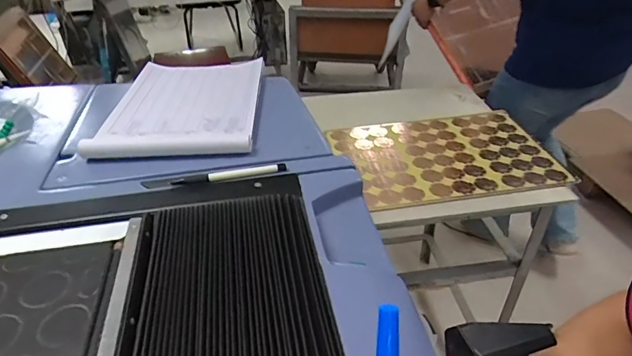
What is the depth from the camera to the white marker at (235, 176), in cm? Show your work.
Edge pixels: (170, 183), (286, 167)
True span across the line of sight ≈ 14.2 cm
Span in the image = √((286 − 170)² + (183 − 167)²) = 117 px
Focal length ≈ 430 px
Depth = focal length × true span ÷ span in the image = 430 × 14.2 ÷ 117 = 52.2 cm
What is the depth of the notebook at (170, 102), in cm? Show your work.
Edge pixels: (77, 143), (253, 137)
True span across the line of sight ≈ 27.5 cm
Span in the image = √((253 − 77)² + (143 − 137)²) = 176 px
Depth = focal length × true span ÷ span in the image = 430 × 27.5 ÷ 176 = 67.2 cm
